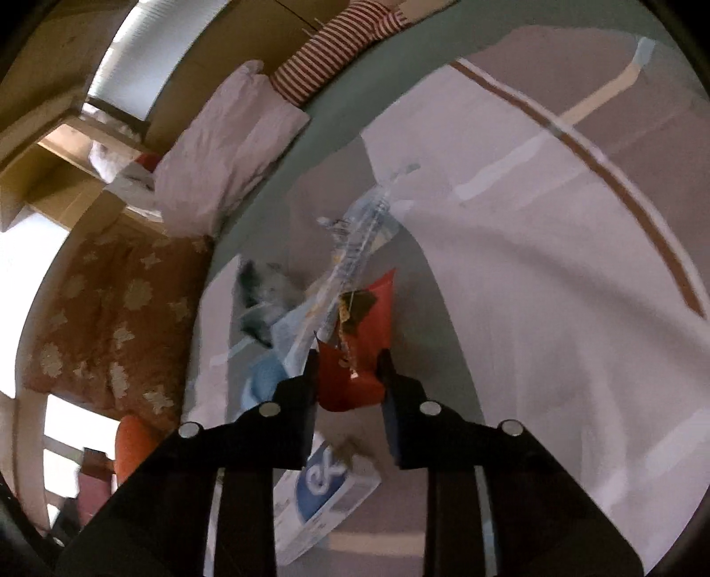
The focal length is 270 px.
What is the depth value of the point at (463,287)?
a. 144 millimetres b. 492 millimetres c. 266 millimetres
a
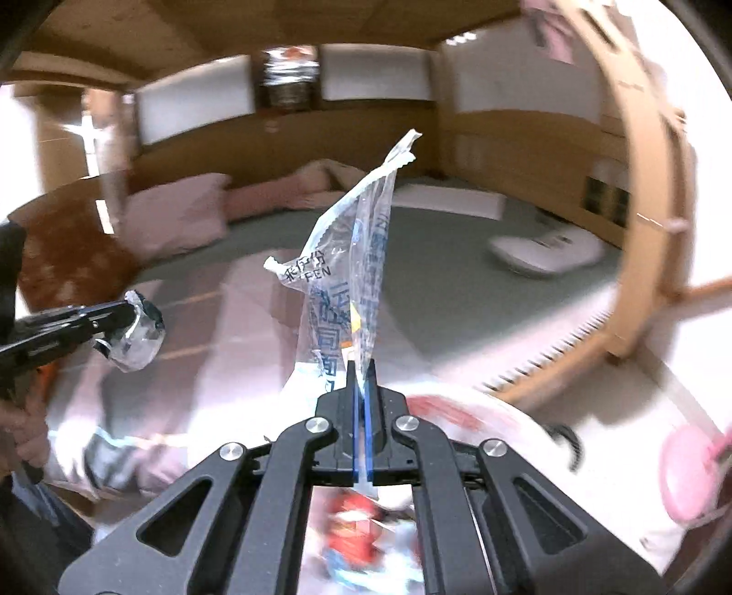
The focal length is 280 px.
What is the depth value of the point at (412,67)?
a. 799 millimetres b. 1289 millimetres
b
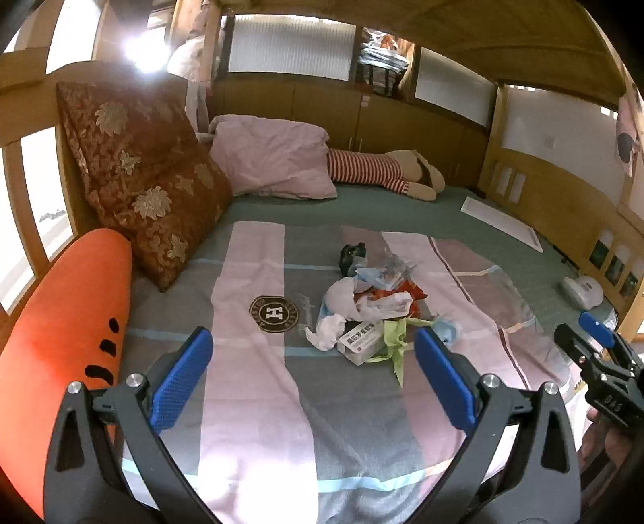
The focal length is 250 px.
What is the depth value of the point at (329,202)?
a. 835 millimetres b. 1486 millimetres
a
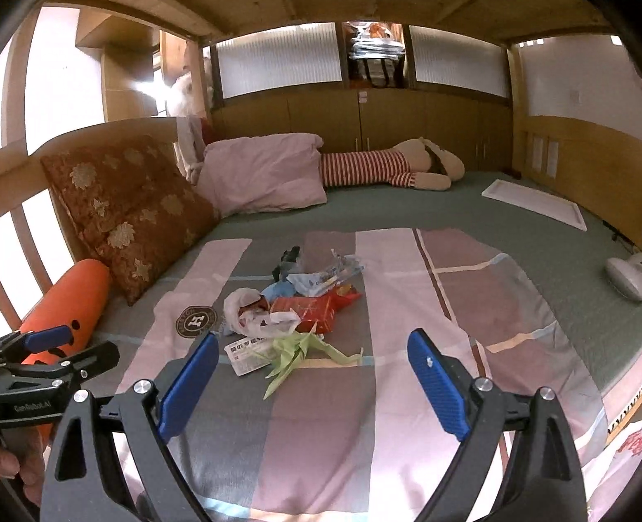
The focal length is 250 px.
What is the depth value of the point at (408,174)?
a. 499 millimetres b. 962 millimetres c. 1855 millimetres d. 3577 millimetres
b
